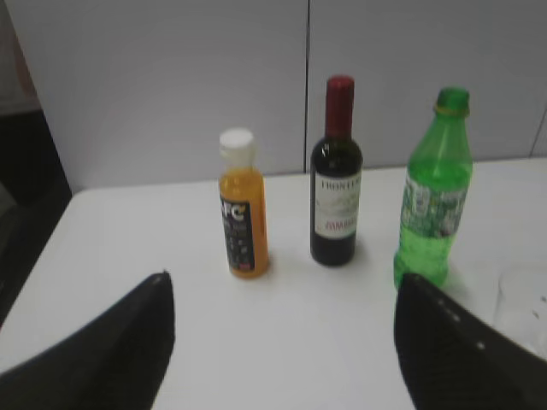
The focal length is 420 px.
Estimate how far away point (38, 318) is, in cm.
51.8
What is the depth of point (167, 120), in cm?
72.3
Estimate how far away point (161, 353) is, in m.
0.11
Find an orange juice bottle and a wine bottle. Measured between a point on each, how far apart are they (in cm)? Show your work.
Orange juice bottle: at (242, 183), depth: about 47.9 cm
Wine bottle: at (337, 158), depth: about 46.8 cm
Gap across the image: about 11.0 cm
Depth gap = 47.9 - 46.8 = 1.1 cm
Total distance = sqrt(gap across the image^2 + depth gap^2) = sqrt(11.0^2 + 1.1^2) = 11.1 cm
